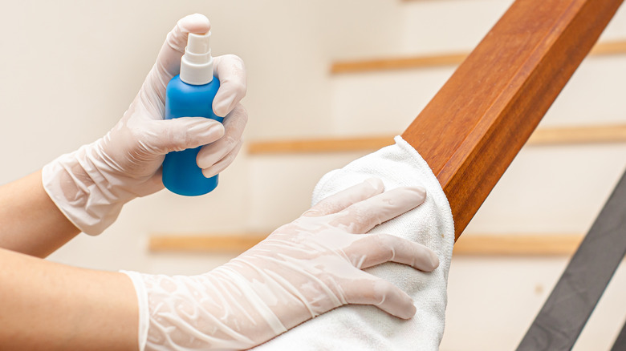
Prompt: Check: the blue spray bottle at (190, 105) nearer than 31 cm to camera?
Response: No.

Prompt: Need depth of the latex glove at (148, 139) from the camera. Report lengths in centimeters. A rough figure will do. Just the number.
Response: 72

Prompt: Give me the range from the camera to the white spray nozzle at (197, 60). Report lengths in centimeters. A rough figure will do. Just the number.
Response: 65

Prompt: Which is closer: the point at (495, 157), the point at (20, 66)?
Response: point at (495, 157)

Prompt: What's the as-the-crow-flies distance from the blue spray bottle at (190, 105) to the white spray nozzle at (197, 60)? Report lengths in centimeters. A rough figure will do. Just the number.
Response: 4

Prompt: Less than 90 cm from the camera: is that where the point at (522, 74) is?
Response: Yes.

Prompt: What is the distance between the camera and the point at (18, 97)? Report lengths in centimeters. A rough figure will do. Just the number.
Response: 90

